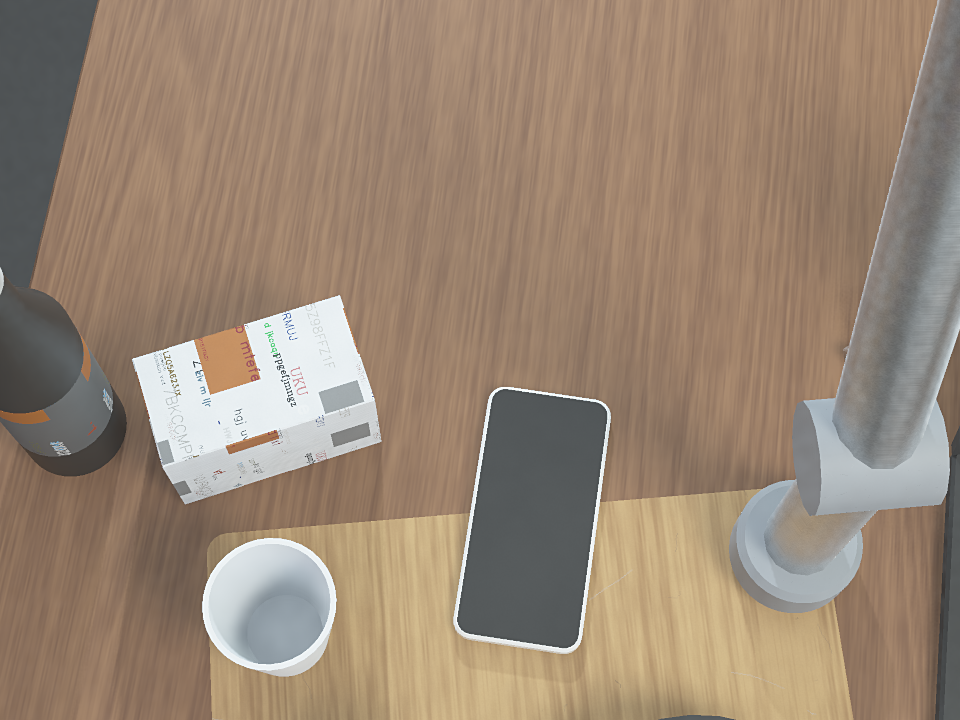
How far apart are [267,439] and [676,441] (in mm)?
239

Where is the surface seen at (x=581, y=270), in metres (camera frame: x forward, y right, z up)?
(0.991, 0.061, 0.054)

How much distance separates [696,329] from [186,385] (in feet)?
0.996

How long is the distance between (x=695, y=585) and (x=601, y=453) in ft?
0.299

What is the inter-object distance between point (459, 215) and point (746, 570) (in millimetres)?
278

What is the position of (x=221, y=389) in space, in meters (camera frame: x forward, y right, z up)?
(0.883, -0.139, -0.016)

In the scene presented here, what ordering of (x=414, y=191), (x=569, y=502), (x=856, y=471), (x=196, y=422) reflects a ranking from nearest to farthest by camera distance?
(x=856, y=471) < (x=196, y=422) < (x=569, y=502) < (x=414, y=191)

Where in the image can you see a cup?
(270, 606)

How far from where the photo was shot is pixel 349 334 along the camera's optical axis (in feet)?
2.934

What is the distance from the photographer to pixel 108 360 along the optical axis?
0.969 m

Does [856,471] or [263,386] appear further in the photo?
[263,386]

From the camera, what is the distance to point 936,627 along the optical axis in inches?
36.14

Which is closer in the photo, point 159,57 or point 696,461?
point 696,461

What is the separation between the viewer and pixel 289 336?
894 mm

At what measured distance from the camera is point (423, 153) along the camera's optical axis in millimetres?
1017

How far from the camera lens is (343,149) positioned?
1.018 m

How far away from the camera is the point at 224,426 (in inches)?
34.47

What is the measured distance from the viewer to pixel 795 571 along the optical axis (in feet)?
2.908

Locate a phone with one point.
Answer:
[533,521]
